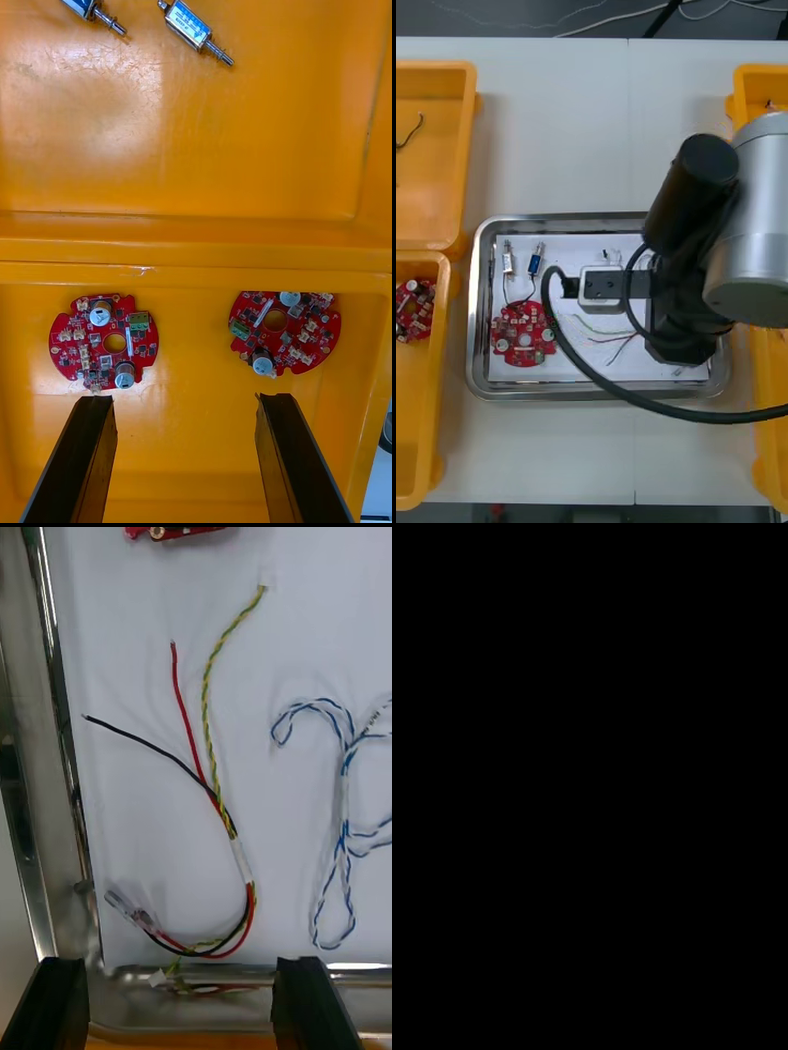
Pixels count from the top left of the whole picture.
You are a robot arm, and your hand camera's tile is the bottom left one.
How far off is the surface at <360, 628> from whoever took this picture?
It's roughly 17.2cm from the lens.
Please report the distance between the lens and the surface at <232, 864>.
Roughly 20.8cm.
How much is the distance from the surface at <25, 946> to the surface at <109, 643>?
Close to 17.5cm.
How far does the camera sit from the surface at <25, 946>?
That's 24.1cm.
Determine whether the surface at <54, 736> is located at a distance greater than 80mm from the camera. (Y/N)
Y
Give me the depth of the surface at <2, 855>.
Its depth is about 22.4cm.
